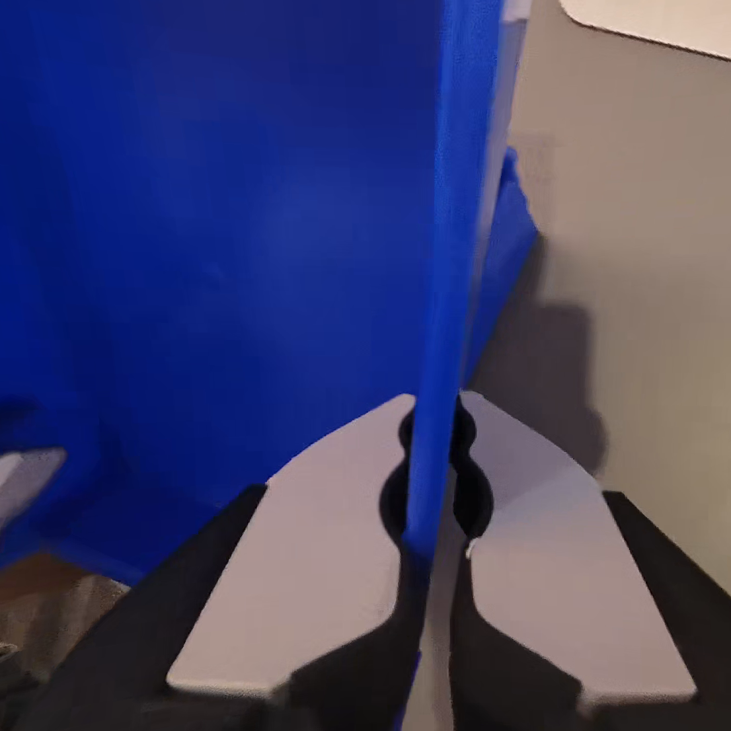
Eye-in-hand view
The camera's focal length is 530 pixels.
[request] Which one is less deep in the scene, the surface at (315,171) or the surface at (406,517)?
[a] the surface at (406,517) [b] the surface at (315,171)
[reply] [a] the surface at (406,517)
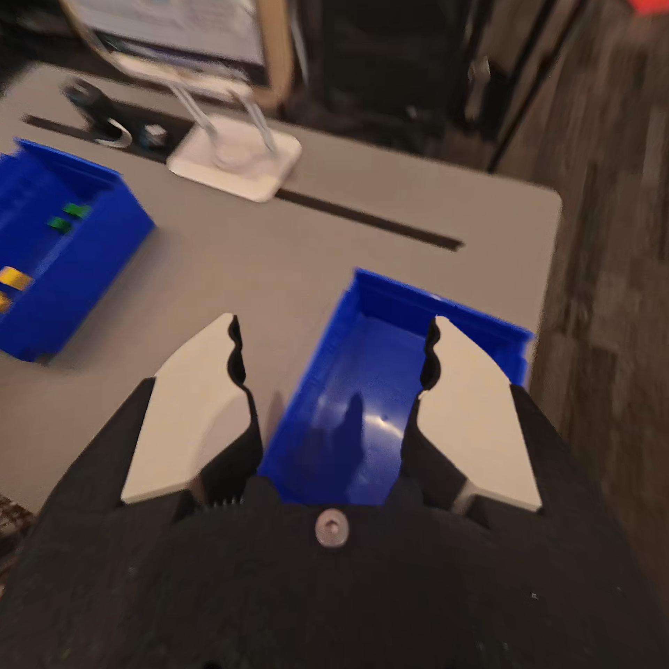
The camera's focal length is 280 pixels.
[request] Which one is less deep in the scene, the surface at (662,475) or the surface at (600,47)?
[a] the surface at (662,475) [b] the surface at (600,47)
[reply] [a] the surface at (662,475)
